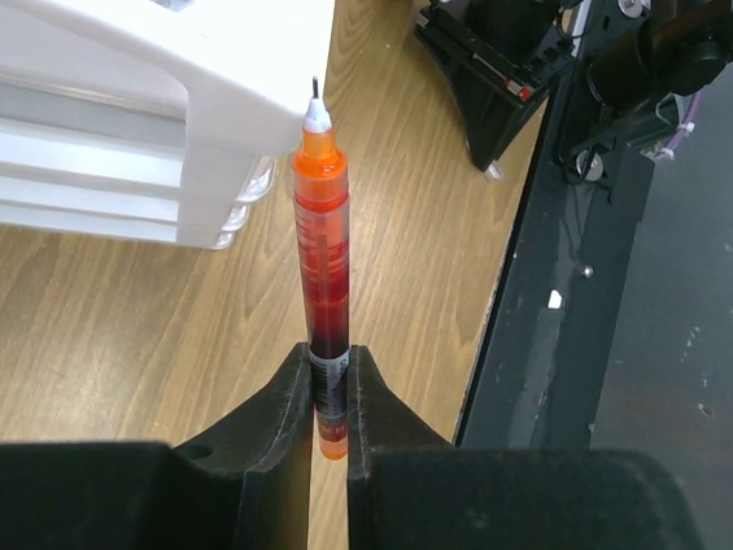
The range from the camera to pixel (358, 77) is 40.3 centimetres.
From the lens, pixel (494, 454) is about 3.3 centimetres away.
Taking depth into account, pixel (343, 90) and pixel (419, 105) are 6.6 centimetres apart.
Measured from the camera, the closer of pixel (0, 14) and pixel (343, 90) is pixel (0, 14).
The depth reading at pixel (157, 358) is 32.8 centimetres.
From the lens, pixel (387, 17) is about 41.8 centimetres away.
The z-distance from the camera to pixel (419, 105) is 42.0 centimetres.
